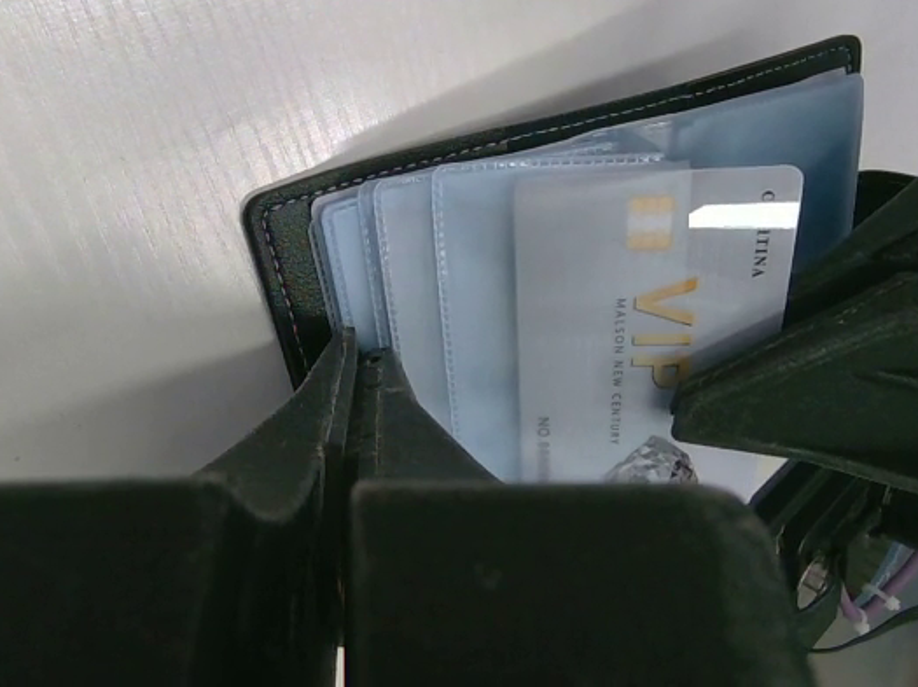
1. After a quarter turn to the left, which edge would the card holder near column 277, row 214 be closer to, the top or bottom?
bottom
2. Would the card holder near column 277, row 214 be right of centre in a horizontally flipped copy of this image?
yes
